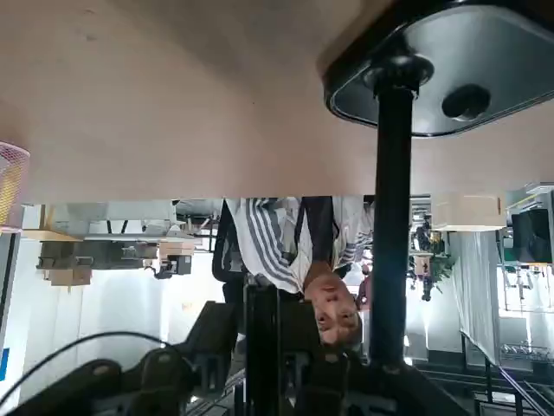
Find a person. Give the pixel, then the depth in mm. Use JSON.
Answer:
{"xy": [286, 235], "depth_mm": 973}

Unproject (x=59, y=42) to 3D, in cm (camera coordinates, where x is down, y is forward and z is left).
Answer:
(-9.8, 19.3, 12.8)

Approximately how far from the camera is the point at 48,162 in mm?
435

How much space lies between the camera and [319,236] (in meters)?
1.00

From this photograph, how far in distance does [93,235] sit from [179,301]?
6.313ft

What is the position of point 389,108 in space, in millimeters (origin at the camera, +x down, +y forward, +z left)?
(-59, 190, -62)

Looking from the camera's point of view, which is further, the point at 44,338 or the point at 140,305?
the point at 140,305

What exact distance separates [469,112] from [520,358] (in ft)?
20.60

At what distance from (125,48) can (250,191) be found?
1.307ft

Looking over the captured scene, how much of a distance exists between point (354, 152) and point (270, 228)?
61.2 cm

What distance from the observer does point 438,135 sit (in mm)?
268

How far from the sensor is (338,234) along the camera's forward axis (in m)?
1.05

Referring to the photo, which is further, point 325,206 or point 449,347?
point 449,347

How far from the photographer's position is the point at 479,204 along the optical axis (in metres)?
1.95

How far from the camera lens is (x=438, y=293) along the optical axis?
18.393 feet

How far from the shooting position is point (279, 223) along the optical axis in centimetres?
96.6

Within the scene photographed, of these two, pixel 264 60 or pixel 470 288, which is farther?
pixel 470 288

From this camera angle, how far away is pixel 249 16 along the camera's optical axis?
17.0cm
